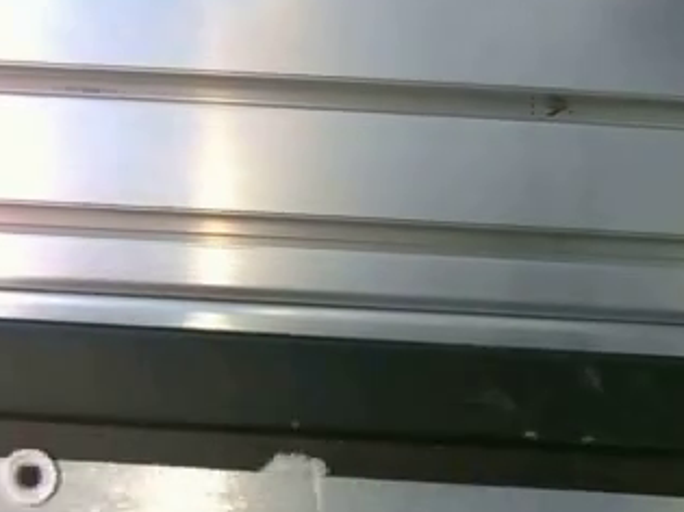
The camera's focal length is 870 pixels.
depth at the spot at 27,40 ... 26.4cm
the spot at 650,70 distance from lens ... 24.9cm
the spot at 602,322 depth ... 24.3cm
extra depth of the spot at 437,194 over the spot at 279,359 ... 18.0cm
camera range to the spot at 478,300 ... 24.7cm
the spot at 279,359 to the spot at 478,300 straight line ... 18.0cm
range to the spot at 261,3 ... 25.9cm
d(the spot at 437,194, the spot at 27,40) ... 12.5cm
